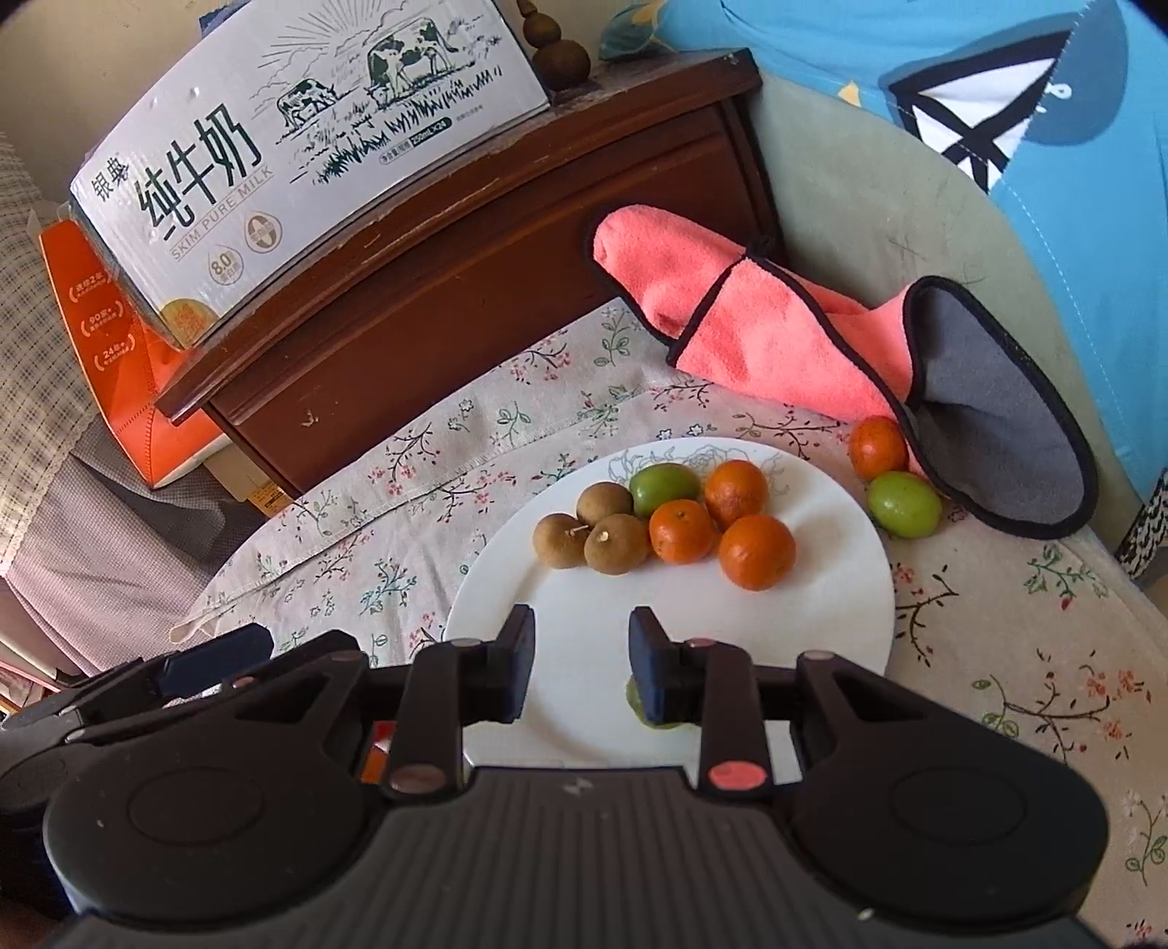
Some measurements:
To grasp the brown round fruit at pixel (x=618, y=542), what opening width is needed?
Around 3.0 cm.
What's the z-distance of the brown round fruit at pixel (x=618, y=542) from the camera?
Around 24.5 cm.
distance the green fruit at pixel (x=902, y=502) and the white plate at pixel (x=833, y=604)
Around 5.5 cm.
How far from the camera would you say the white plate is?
Around 20.0 cm.
